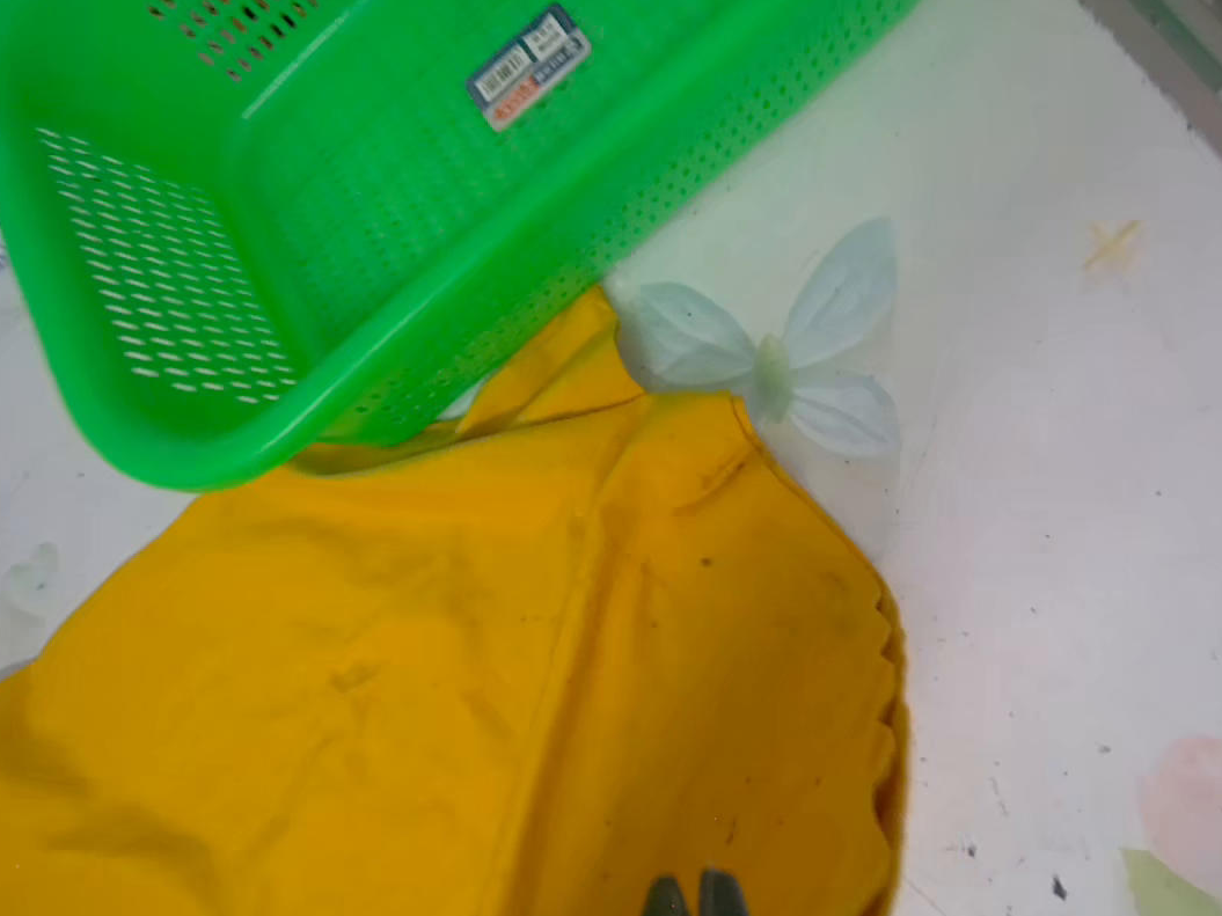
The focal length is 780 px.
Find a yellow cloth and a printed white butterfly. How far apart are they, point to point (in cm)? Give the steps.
Yellow cloth: at (255, 874), depth ≈ 30.6 cm
Printed white butterfly: at (695, 349), depth ≈ 30.4 cm
Gap in the image plane ≈ 25.9 cm
Depth gap = 30.6 − 30.4 = 0.2 cm
Total distance = √(gap in the image plane² + depth gap²) = √(25.9² + 0.2²) = 25.9 cm
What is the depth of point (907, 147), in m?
0.296
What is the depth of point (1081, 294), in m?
0.268
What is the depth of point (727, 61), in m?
0.217
